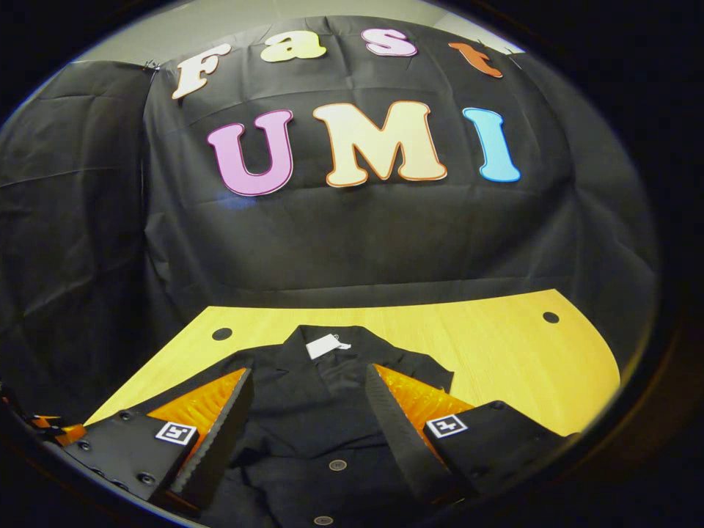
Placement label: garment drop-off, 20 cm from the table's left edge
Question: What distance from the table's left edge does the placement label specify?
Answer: The placement label specifies 20 cm.

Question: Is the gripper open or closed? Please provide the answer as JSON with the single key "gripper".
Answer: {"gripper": "open"}

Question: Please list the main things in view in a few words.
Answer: Gripper, garment, table, curtain, letters

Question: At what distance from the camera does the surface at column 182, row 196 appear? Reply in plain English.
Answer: It's about 64.9 centimeters away.

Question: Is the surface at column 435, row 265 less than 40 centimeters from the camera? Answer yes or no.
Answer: no

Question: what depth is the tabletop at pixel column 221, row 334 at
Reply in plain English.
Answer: Depth: 47.4 centimeters.

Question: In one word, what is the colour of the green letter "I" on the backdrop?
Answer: Blue

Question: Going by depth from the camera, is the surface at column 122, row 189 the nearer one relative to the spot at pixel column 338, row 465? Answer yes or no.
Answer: no

